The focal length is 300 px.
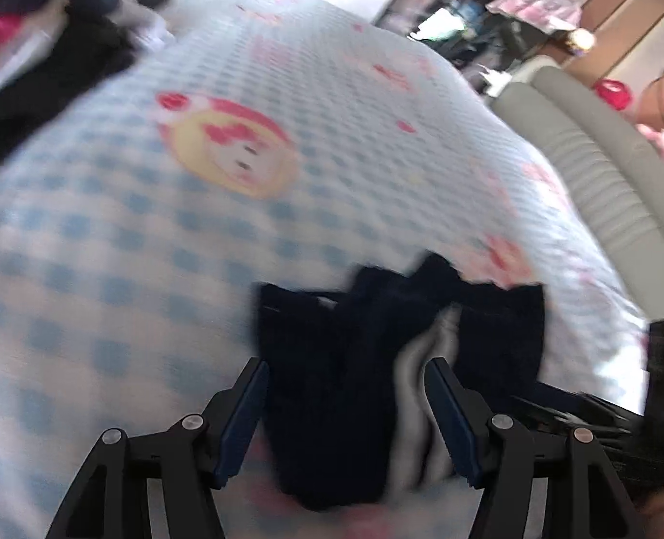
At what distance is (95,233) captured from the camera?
4.33 inches

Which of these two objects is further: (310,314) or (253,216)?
(253,216)

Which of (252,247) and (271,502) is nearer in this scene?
(271,502)

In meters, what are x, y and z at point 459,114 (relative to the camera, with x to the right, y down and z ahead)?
(0.352, -0.445, 0.705)

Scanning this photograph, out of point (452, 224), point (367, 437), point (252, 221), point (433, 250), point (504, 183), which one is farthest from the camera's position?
point (504, 183)

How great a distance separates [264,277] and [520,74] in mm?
1658

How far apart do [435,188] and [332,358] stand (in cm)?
28.0

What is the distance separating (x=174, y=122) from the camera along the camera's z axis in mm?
187

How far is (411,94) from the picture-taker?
2.028 feet

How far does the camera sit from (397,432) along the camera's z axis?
0.414 feet

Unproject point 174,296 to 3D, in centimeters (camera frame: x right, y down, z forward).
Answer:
(-7.1, 1.1, 12.0)

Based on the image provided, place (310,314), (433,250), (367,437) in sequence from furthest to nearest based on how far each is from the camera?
(433,250)
(310,314)
(367,437)

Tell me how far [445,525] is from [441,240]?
0.240 metres

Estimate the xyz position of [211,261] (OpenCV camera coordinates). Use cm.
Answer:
(-6.0, -0.5, 14.2)

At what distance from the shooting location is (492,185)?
52.1cm

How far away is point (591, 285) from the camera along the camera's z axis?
45.4 cm

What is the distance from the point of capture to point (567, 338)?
299 mm

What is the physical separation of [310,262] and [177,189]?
0.093 metres

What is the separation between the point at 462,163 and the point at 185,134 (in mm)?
463

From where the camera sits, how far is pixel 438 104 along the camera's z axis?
26.93 inches

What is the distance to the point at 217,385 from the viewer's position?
10.8 cm

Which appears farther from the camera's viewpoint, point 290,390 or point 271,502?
point 290,390

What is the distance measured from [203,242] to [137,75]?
23.1 centimetres
